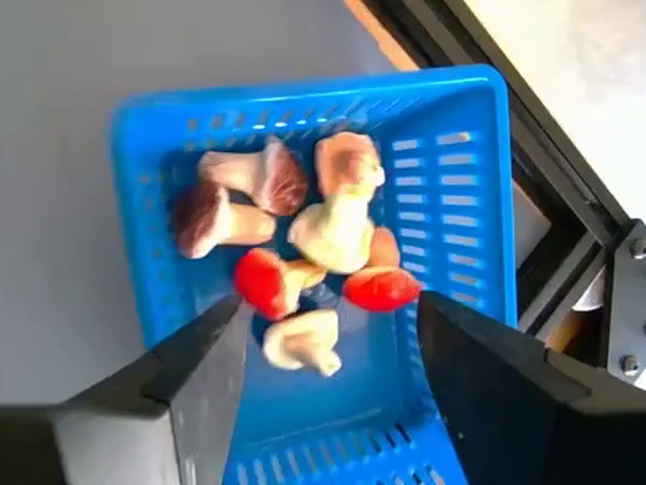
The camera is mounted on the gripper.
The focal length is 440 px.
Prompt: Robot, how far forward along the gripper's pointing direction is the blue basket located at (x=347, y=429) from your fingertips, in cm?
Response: 5.6 centimeters

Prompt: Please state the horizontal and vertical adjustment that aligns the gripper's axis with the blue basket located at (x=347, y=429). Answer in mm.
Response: 17 millimeters right, 88 millimeters down

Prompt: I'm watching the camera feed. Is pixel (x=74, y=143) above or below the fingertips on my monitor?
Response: above

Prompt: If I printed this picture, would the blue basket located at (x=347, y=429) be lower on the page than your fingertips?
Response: yes

